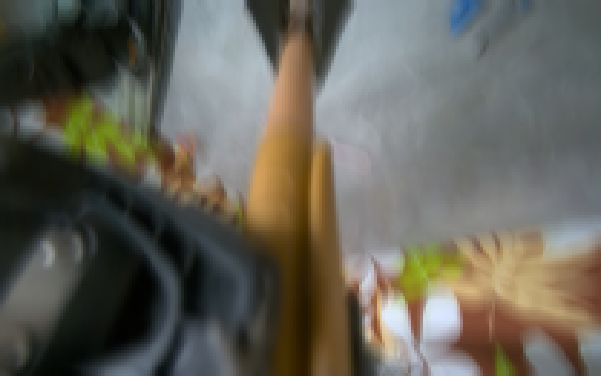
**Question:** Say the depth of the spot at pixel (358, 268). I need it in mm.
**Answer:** 710mm.

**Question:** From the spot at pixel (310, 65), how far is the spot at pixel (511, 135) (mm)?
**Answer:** 384mm.

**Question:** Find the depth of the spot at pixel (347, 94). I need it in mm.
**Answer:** 343mm.

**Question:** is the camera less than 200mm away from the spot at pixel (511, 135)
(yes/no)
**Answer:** No.

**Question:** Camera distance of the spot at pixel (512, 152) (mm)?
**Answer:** 318mm.

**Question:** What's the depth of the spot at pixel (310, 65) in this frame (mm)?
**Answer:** 66mm.

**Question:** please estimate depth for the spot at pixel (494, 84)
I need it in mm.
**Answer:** 271mm.

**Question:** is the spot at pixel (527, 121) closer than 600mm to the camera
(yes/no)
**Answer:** Yes.

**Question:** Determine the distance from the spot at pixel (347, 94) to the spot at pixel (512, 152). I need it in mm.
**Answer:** 262mm.

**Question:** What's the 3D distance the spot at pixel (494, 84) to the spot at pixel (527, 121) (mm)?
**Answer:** 72mm.

